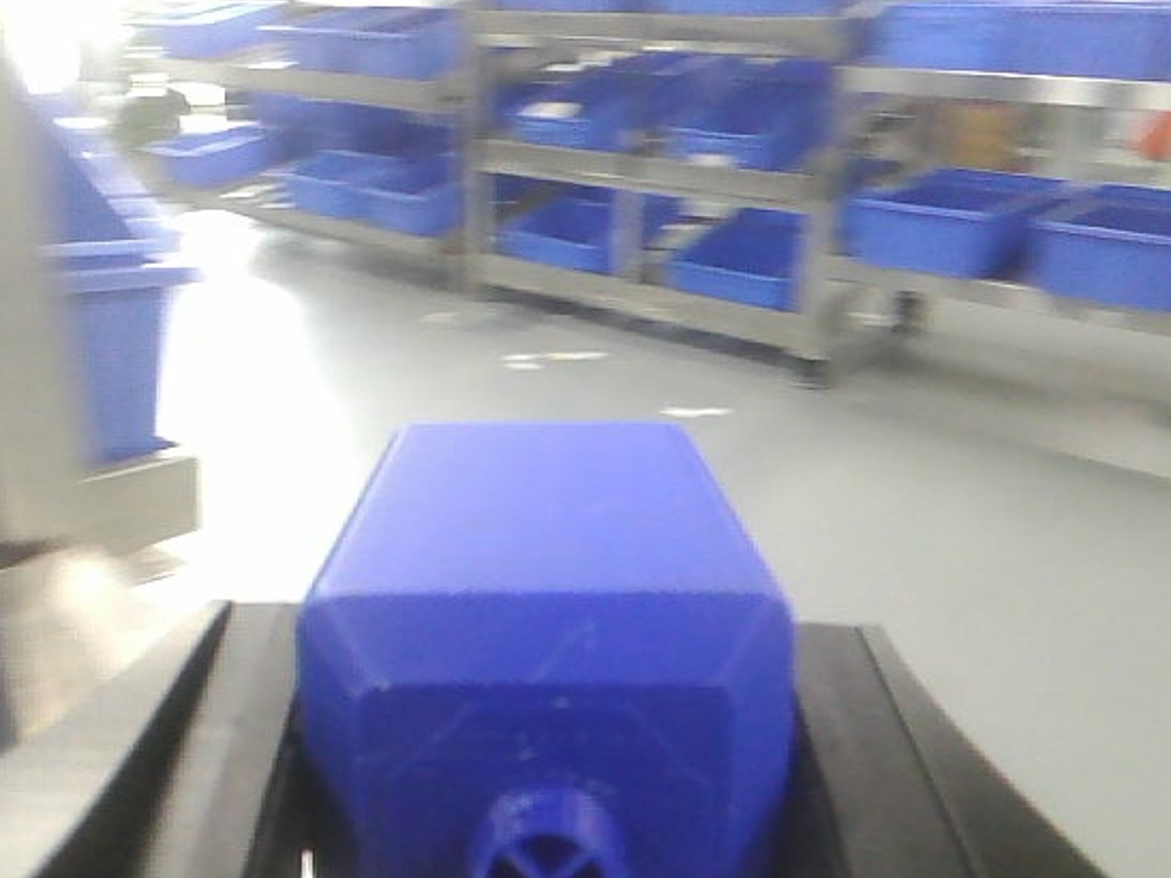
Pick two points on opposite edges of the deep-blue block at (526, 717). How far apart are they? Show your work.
True size ≈ 4.3 cm
Edge pixels: (302, 717), (791, 717)
Apparent size = 791 − 302 = 489 px
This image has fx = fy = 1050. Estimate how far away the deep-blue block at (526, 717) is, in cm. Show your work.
Distance = focal length × true size ÷ apparent size = 1050 × 4.3 ÷ 489 = 9.2 cm
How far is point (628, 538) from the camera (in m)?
0.099
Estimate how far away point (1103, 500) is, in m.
2.550
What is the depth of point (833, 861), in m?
0.080
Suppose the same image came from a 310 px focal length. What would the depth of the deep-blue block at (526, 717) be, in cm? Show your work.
Distance = focal length × true size ÷ apparent size = 310 × 4.3 ÷ 489 = 2.7 cm
